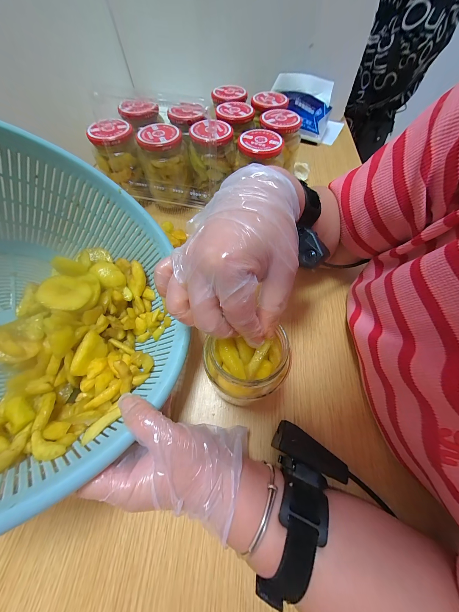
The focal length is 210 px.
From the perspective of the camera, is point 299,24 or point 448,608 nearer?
point 448,608

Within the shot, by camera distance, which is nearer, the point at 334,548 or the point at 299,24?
the point at 334,548

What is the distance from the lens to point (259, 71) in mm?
476

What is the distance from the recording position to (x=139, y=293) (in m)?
0.285

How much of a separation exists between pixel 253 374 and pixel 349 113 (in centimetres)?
102.6

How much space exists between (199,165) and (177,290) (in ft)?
1.028

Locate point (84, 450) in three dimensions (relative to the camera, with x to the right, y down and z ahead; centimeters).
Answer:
(-11.6, 11.6, 17.0)

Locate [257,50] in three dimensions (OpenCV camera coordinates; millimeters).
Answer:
(54, -499, 415)

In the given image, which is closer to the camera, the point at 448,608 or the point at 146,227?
the point at 448,608

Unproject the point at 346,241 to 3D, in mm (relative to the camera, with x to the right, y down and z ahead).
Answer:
(155, -86, 282)

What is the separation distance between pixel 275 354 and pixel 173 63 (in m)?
0.557

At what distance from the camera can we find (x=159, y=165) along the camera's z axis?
1.140ft

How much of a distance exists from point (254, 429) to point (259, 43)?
0.659 m

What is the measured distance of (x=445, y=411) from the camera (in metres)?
0.172

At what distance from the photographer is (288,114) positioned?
0.378 m

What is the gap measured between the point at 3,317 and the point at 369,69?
1.056m

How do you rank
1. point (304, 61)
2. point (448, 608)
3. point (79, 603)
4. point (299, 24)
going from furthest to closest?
point (304, 61)
point (299, 24)
point (79, 603)
point (448, 608)

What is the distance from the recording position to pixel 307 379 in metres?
0.276

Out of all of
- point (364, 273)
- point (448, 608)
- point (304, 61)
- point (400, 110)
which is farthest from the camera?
point (400, 110)

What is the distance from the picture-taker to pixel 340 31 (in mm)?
495

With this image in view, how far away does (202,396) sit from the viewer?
269 millimetres

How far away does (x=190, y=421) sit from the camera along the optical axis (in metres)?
0.254

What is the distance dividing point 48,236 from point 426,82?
3.986ft
